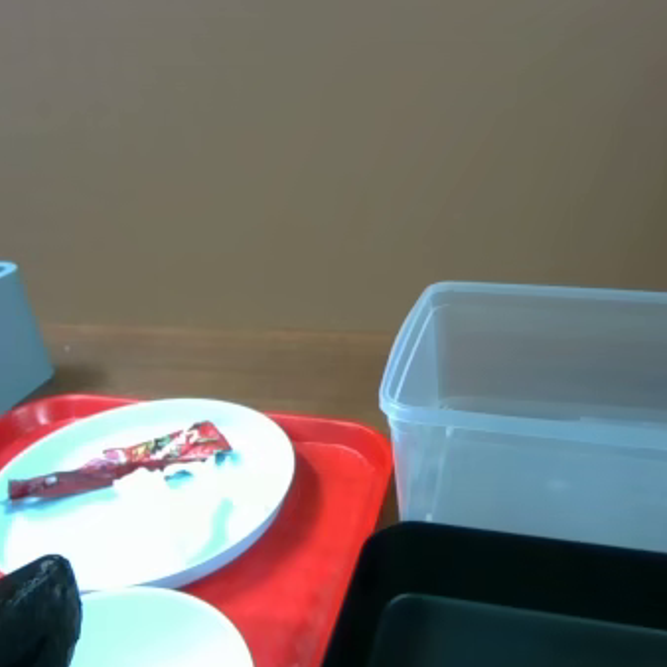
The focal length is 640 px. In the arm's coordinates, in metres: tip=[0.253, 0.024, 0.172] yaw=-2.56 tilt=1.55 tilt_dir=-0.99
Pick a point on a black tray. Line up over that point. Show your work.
Black tray: pixel (494, 620)
Going straight down, the gripper lands: below the picture
Offset right in the picture ≈ 0.050 m
Offset up in the picture ≈ 0.156 m
Picture right, in the arm's axes = (cos(yaw), sin(yaw)) = (cos(-2.56), sin(-2.56)) = (-0.836, -0.549)
Picture up, in the arm's axes = (-sin(yaw), cos(yaw)) = (0.549, -0.836)
Move = offset right × picture right + offset up × picture up = 0.050 × (-0.836, -0.549) + 0.156 × (0.549, -0.836) = (0.044, -0.158) m
New position = tip + move = (0.253, 0.024) + (0.044, -0.158) = (0.297, -0.134) m
Length of the move = √(0.044² + (-0.158)²) = 0.164 m
Lined up before the move (within 0.02 m)? 0.164 ≥ 0.02, so no
